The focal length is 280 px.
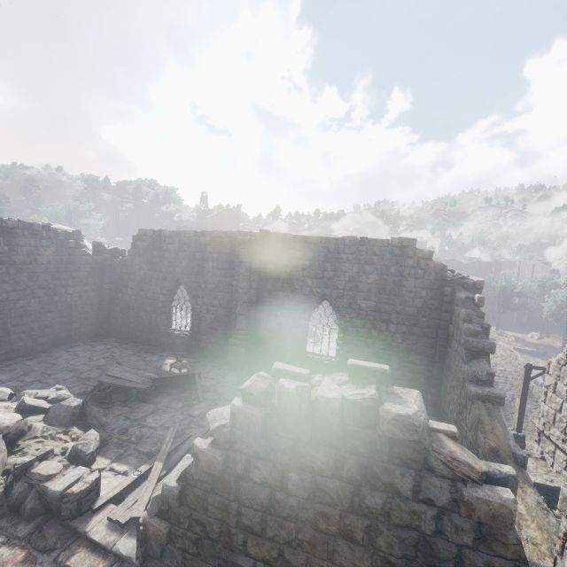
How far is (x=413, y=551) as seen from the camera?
3.63 m

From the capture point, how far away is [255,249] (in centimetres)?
1401

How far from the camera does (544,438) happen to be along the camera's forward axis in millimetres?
11820

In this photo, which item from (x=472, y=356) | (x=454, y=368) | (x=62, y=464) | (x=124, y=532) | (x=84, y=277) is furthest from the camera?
(x=84, y=277)

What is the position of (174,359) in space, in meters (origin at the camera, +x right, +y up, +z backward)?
(-5.77, -4.02, -15.06)

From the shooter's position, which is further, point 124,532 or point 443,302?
point 443,302

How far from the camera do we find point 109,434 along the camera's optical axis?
28.6ft

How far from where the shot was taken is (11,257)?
13078 mm

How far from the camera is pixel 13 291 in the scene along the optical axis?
524 inches

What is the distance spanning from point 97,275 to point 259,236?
35.0 feet

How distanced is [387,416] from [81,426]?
30.8 ft

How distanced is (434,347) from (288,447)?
34.0 feet

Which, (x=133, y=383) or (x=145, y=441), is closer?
(x=145, y=441)

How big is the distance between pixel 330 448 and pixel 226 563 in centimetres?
277

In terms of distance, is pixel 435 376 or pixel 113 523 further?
pixel 435 376

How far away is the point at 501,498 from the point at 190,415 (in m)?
9.07

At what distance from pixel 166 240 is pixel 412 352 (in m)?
13.9

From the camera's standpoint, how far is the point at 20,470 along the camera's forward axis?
6.23 m

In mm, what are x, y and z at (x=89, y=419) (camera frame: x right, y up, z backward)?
(-6204, -4358, -9086)

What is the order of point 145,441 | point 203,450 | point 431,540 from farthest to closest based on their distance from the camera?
point 145,441 > point 203,450 > point 431,540

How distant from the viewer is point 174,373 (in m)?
12.5

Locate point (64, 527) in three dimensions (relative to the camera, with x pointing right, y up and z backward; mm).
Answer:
(-4432, -4934, -5730)

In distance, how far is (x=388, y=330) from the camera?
12672mm
